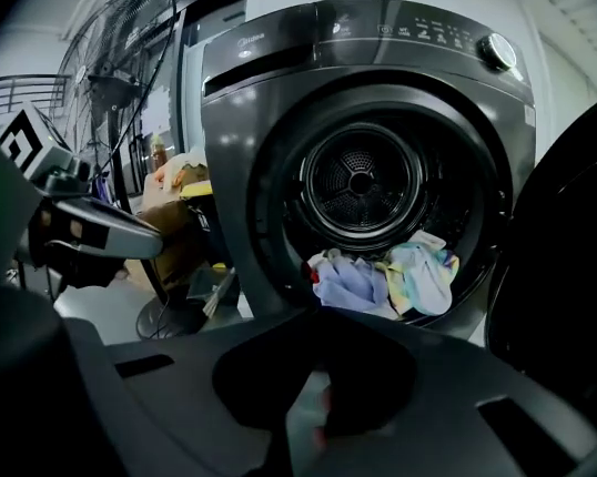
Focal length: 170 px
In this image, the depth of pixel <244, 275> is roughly 35 cm.
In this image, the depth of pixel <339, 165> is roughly 63 cm.
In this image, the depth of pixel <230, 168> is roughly 25 cm.
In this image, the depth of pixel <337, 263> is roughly 33 cm.
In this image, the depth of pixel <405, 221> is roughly 62 cm.
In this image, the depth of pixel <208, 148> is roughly 25 cm.
